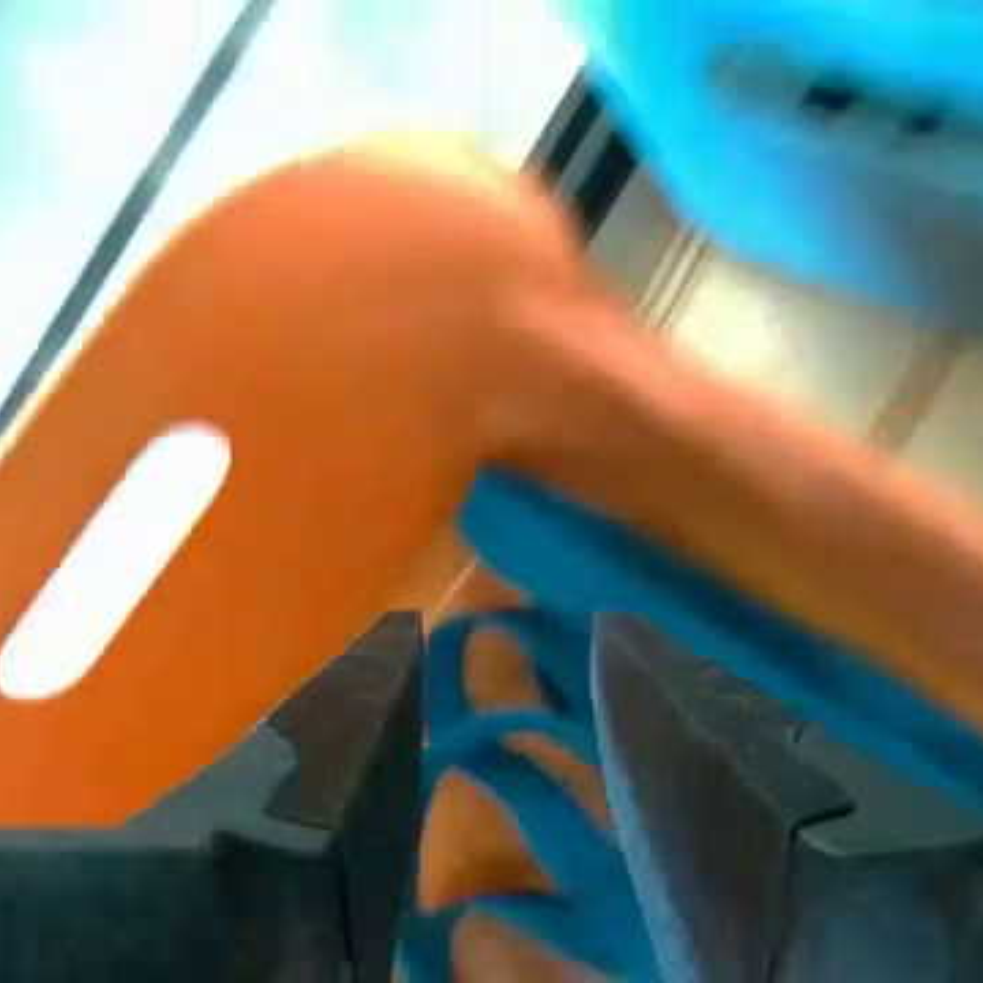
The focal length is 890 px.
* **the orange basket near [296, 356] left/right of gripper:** Left
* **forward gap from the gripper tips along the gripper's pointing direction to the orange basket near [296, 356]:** 2.3 in
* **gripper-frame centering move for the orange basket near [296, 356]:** 1.4 in left, 1.0 in up
